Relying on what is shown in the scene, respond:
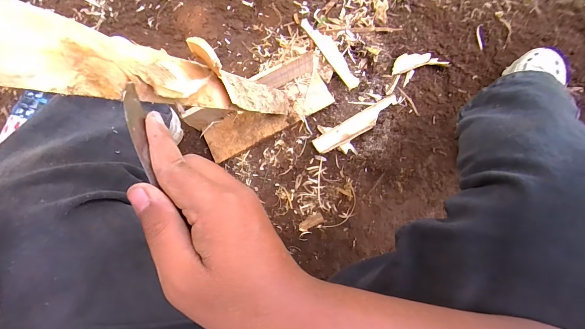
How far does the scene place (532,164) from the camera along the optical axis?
23.1cm

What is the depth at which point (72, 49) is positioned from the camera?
156mm

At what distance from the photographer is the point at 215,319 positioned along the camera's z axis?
0.16 meters

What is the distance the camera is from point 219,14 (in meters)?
0.76

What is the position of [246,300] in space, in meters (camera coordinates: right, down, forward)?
(-0.025, 0.075, 0.159)

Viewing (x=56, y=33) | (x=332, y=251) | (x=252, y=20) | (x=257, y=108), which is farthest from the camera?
(x=252, y=20)

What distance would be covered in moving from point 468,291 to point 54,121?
0.44 m

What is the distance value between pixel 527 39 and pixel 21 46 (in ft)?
2.93

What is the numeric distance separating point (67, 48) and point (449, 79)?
2.299 ft

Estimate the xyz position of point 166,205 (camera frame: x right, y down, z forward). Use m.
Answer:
(-0.075, 0.024, 0.170)

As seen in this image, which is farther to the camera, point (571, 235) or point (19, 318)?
point (19, 318)

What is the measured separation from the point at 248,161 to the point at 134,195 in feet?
1.49

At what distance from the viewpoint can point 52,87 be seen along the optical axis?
143 mm

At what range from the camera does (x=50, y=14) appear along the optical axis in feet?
0.50

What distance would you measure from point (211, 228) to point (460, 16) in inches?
33.44

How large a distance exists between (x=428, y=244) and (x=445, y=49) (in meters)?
0.59

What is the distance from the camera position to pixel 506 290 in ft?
0.66

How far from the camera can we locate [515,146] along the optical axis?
0.26 m

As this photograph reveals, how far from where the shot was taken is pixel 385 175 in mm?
585

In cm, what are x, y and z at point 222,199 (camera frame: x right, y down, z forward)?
(-4.1, 2.0, 16.6)

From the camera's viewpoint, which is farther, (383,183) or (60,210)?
(383,183)

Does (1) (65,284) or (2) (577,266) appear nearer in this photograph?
(2) (577,266)

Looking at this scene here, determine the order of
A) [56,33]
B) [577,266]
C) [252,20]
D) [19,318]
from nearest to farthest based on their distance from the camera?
[56,33] < [577,266] < [19,318] < [252,20]
